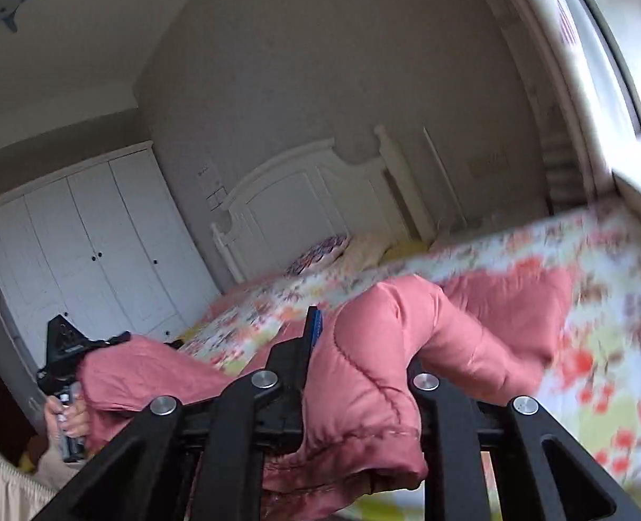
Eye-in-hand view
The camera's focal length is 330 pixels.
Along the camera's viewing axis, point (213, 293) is 2.80m out.
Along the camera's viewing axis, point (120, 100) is 2.41m out.
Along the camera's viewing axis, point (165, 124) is 2.32m out.
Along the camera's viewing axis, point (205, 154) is 2.16m out.
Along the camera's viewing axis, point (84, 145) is 2.27m out.
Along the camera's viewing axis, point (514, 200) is 1.21m out.
